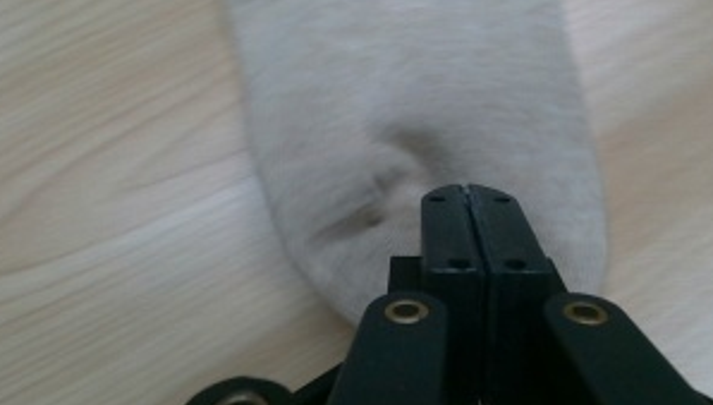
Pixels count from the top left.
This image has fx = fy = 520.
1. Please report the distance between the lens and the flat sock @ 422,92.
116 millimetres
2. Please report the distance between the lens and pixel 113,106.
140 millimetres
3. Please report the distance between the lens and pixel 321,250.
103 millimetres
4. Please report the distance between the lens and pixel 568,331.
64 millimetres
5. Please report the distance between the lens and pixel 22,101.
142 millimetres
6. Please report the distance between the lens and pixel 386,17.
126 millimetres
